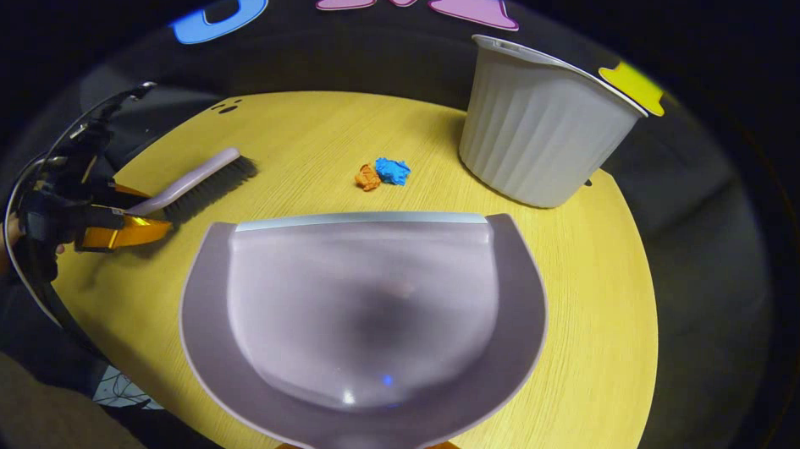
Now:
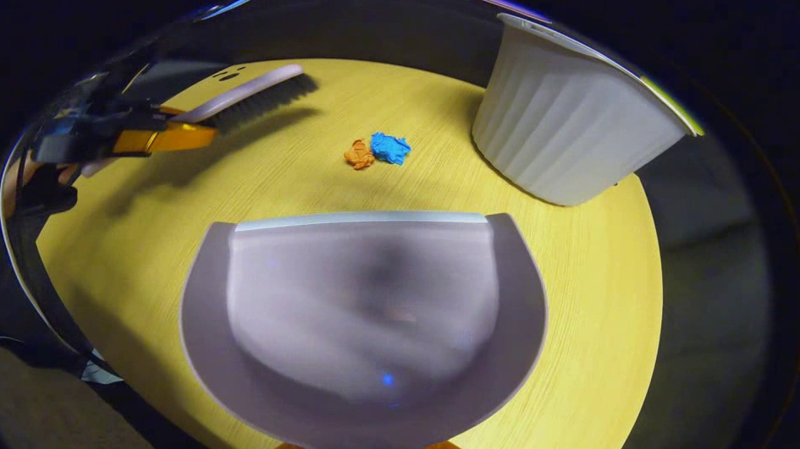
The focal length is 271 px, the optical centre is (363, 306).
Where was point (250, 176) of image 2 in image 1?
[270, 199]
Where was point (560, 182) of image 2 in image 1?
[539, 185]
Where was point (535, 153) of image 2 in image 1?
[515, 161]
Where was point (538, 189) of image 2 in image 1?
[522, 195]
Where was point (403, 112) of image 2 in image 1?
[398, 138]
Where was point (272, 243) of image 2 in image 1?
moved
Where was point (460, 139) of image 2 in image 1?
[450, 159]
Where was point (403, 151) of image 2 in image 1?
[404, 173]
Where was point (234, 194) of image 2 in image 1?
[257, 214]
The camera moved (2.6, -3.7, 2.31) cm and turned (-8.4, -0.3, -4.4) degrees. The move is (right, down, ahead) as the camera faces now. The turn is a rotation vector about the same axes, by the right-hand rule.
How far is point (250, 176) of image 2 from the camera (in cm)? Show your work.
In image 1: (270, 199)
Lens distortion: too large to triangulate
Depth ~ 25.2 cm
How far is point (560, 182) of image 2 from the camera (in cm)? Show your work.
In image 1: (539, 185)
Lens distortion: too large to triangulate
Depth ~ 19.8 cm
